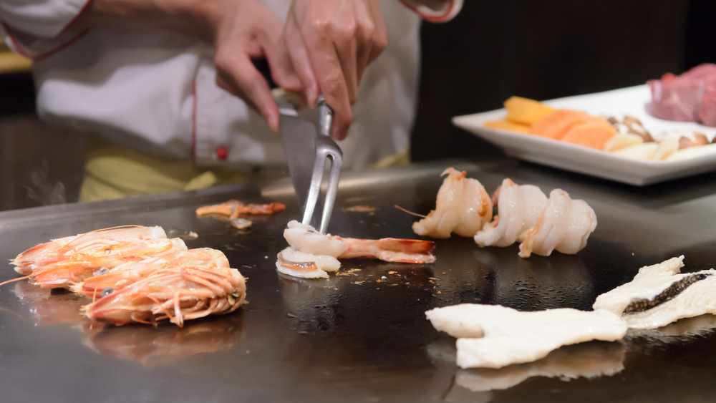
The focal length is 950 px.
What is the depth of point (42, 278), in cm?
77.4
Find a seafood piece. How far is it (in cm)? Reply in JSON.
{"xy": [520, 332], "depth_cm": 69.3}
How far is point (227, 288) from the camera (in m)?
0.736
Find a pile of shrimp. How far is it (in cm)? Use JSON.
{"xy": [135, 275], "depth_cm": 75.7}
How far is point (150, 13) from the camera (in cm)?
110.5
